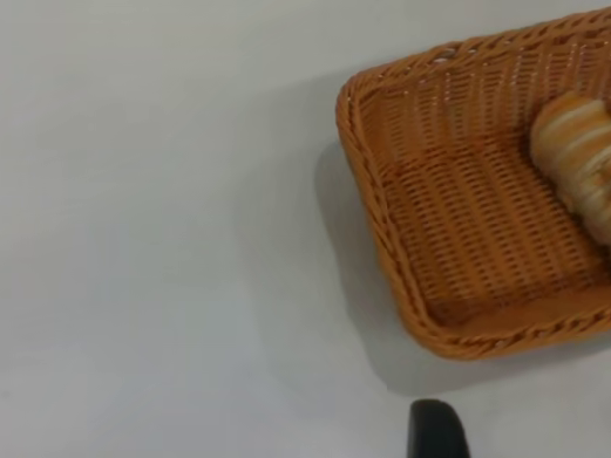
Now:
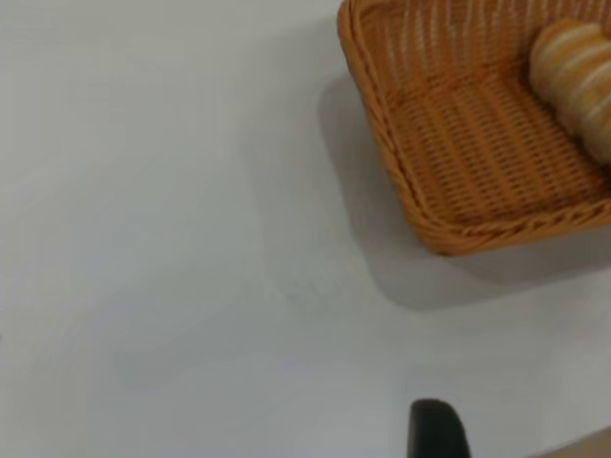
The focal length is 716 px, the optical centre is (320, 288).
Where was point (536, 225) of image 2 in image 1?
[536, 333]
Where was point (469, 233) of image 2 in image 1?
[467, 342]
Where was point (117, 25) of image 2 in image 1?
[108, 85]
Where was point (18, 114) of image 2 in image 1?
[5, 183]
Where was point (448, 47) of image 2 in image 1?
[448, 121]
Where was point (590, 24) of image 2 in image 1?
[593, 101]
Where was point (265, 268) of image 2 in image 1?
[259, 351]
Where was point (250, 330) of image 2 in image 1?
[243, 419]
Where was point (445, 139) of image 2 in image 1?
[442, 216]
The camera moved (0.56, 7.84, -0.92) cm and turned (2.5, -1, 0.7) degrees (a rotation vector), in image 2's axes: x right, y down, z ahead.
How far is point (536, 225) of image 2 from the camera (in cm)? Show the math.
In image 1: (536, 333)
Lens distortion: small
Corrected for the turn = (536, 333) rotated by (-2.5, 1, -0.7) degrees = (551, 362)
Shift in y = 362 - 225 = 137 px
Pixels from centre = 362 - 288 = 74 px
Depth = (focal length * move down - pixels from centre * move ahead) / shift = (716 * 7.84 - 74 * (-0.92)) / 137 = (5613.44 - (-68.08)) / 137 = 5681.52 / 137 = 41.5 cm
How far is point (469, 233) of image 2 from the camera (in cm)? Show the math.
In image 1: (467, 342)
Lens distortion: small
Corrected for the turn = (467, 342) rotated by (-2.5, 1, -0.7) degrees = (482, 372)
Shift in y = 372 - 233 = 139 px
Pixels from centre = 372 - 288 = 84 px
Depth = (focal length * move down - pixels from centre * move ahead) / shift = (716 * 7.84 - 84 * (-0.92)) / 139 = (5613.44 - (-77.28)) / 139 = 5690.72 / 139 = 40.9 cm
